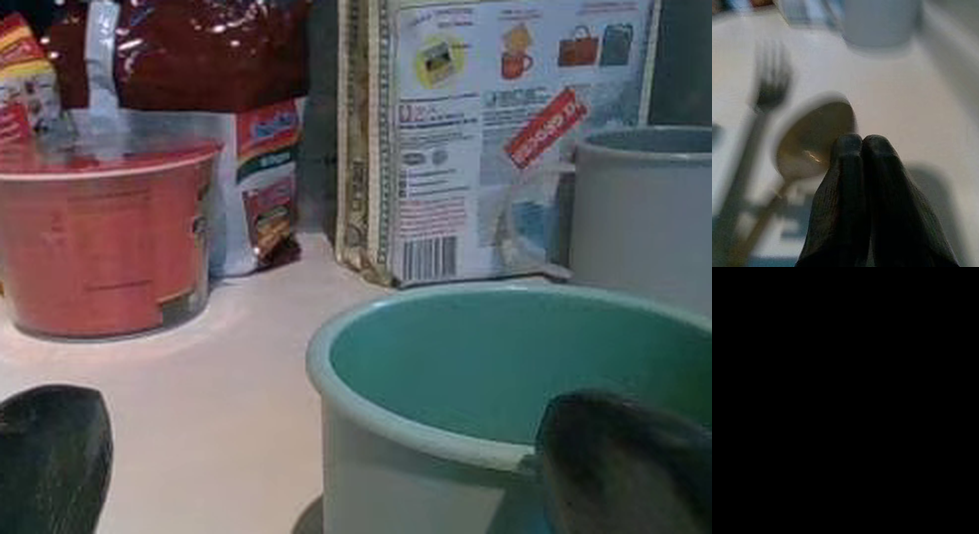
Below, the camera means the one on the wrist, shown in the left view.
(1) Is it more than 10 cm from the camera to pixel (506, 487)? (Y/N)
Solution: Y
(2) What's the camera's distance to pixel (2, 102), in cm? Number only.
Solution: 42.9
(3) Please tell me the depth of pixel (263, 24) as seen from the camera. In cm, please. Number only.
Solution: 45.9
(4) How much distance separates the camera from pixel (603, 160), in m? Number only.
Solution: 0.389
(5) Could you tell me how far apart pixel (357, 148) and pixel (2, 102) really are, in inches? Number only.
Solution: 7.8
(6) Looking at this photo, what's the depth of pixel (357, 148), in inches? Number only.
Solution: 17.6
